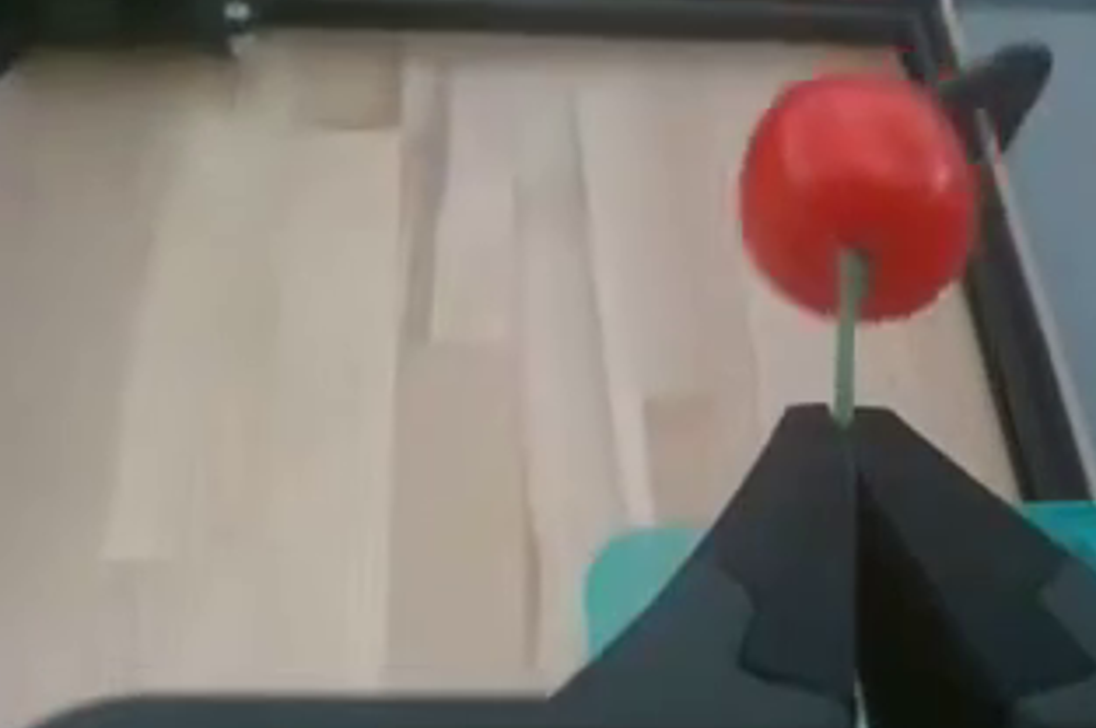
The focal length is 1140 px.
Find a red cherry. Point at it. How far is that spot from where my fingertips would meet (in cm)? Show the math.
Where the fingertips would meet: at (824, 482), depth ≈ 10.9 cm
Red cherry: at (859, 166), depth ≈ 10.9 cm
Forward = object depth − fingertip depth = 10.9 − 10.9 = 0.0 cm
Right of the fingertips ≈ 0.3 cm
Down from the fingertips ≈ -3.0 cm
Straight-line distance = √(forward² + right² + down²) = √(0.0² + 0.3² + (-3.0)²) = 3.0 cm
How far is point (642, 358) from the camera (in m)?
0.455
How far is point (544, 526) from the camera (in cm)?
41.2
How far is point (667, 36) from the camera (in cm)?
55.0
